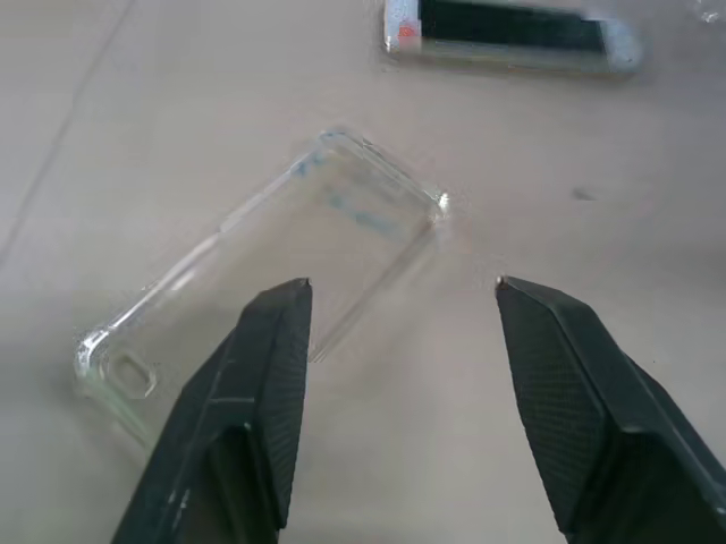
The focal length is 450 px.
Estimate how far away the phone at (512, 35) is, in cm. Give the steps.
True span ~ 12.7 cm
Edges: (385, 24), (640, 47)
Apparent span = sqrt((640 - 385)**2 + (47 - 24)**2) = 256 px
Depth = focal length * true span / apparent span = 450 * 12.7 / 256 = 22.3 cm
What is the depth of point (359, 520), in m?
0.090
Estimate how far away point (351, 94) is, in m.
0.197
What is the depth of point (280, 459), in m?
0.069
